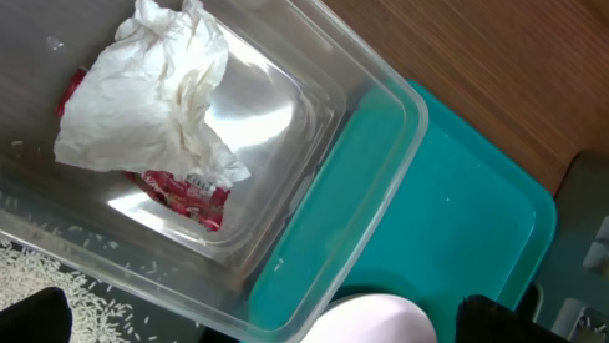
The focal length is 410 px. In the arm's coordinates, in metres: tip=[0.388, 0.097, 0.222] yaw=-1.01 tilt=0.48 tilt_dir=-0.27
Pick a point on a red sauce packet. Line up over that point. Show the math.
Red sauce packet: pixel (191, 196)
Spot straight below the gripper: (165, 181)
Error right in the picture ≈ 0.017 m
Error up in the picture ≈ -0.012 m
Picture right, in the arm's axes = (cos(yaw), sin(yaw)) = (cos(-1.01), sin(-1.01)) = (0.532, -0.847)
Picture up, in the arm's axes = (-sin(yaw), cos(yaw)) = (0.847, 0.532)
Move = error right × picture right + error up × picture up = 0.017 × (0.532, -0.847) + (-0.012) × (0.847, 0.532) = (-0.001, -0.021) m
Goal = tip + move = (0.388, 0.097) + (-0.001, -0.021) = (0.387, 0.076) m
Length of the move = √((-0.001)² + (-0.021)²) = 0.021 m
Lined up before the move (within 0.02 m)? 0.021 ≥ 0.02, so no
